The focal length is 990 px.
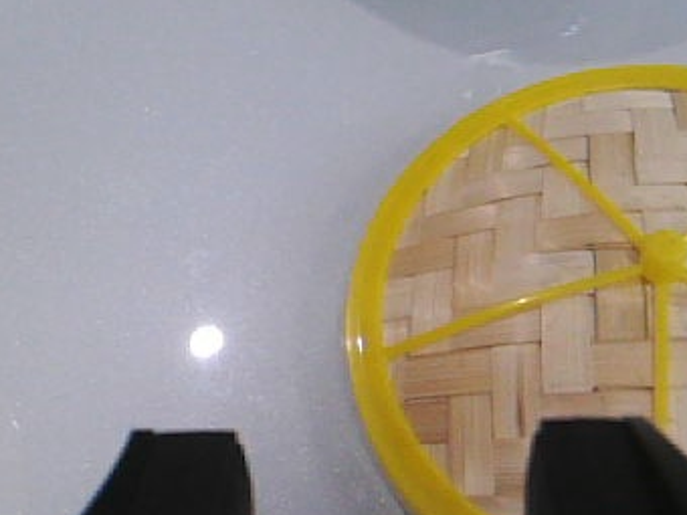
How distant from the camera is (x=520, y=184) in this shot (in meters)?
0.366

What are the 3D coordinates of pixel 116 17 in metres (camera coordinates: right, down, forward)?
(-0.113, -0.120, 0.495)

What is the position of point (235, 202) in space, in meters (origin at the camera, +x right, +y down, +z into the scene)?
(-0.046, -0.023, 0.421)

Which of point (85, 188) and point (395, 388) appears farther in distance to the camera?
point (85, 188)

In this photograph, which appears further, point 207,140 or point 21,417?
point 207,140

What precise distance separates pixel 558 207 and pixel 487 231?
0.087ft

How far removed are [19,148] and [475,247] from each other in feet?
0.737

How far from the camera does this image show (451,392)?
33.1 cm

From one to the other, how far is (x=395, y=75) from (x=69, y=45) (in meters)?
0.164

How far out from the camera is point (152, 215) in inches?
16.71

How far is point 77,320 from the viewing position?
401 mm

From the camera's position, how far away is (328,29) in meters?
0.469

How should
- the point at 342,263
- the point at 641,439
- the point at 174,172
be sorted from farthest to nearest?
the point at 174,172 > the point at 342,263 > the point at 641,439

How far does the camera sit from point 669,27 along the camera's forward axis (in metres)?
0.439

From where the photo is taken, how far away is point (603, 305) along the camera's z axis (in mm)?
325

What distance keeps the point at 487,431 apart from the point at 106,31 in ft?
0.948

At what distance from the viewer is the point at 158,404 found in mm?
375

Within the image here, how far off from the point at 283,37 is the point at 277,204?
0.099 metres

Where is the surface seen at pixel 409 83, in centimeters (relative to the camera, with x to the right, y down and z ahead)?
(2.9, -7.8, 44.4)

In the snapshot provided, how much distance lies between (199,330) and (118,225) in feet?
0.220

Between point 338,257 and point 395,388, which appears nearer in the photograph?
point 395,388

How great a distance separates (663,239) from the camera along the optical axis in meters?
0.323

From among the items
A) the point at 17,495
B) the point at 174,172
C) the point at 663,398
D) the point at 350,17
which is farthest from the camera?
the point at 350,17
